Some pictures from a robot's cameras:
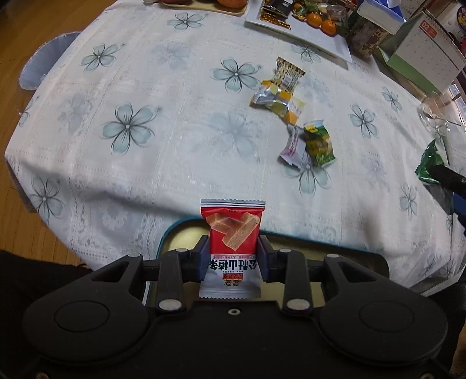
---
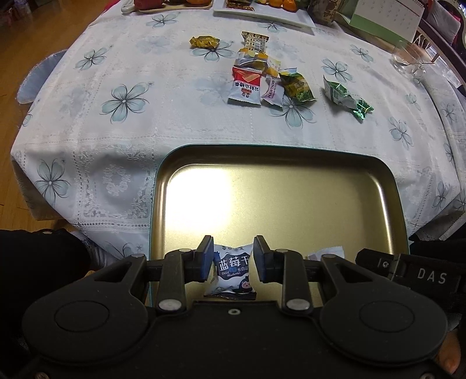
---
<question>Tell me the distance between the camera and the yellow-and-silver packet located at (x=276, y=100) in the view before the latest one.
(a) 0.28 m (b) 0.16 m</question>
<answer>(a)</answer>
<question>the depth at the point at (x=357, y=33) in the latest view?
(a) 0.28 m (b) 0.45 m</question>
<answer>(b)</answer>
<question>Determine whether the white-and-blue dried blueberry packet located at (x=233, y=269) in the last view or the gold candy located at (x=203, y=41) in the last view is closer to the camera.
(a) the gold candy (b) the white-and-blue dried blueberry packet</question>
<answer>(b)</answer>
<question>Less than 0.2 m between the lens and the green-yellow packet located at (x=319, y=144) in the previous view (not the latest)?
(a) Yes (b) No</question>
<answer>(b)</answer>
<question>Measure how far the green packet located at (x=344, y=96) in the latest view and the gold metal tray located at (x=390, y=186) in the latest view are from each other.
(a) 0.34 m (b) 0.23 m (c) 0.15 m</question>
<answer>(c)</answer>
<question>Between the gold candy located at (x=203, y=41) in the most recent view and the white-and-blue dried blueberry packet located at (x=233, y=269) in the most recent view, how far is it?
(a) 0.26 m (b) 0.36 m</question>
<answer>(b)</answer>
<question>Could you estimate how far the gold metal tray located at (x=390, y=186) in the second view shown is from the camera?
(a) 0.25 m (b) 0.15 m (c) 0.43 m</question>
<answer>(a)</answer>
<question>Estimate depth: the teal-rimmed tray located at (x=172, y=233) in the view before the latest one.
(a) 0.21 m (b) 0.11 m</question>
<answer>(a)</answer>
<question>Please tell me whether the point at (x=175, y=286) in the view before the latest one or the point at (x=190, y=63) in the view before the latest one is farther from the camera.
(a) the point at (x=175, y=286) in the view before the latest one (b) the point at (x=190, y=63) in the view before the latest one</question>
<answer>(b)</answer>
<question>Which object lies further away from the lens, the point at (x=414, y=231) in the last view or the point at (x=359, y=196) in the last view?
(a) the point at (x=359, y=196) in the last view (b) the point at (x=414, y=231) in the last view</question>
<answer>(b)</answer>
